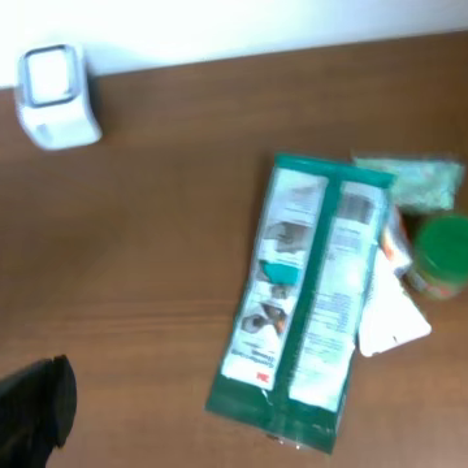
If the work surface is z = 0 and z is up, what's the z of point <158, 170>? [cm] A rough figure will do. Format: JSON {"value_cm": 0}
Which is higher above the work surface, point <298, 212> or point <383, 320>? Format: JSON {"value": "point <298, 212>"}
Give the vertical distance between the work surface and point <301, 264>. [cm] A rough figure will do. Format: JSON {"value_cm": 4}
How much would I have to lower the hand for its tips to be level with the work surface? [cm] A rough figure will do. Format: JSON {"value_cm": 37}
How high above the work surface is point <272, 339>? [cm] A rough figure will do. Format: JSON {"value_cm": 2}
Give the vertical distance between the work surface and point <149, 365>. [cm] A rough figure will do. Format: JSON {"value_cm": 0}
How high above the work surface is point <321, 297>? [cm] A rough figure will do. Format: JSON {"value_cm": 4}
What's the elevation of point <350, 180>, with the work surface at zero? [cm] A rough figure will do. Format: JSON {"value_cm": 7}
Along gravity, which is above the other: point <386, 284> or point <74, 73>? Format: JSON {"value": "point <74, 73>"}
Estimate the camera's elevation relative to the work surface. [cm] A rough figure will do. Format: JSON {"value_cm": 47}
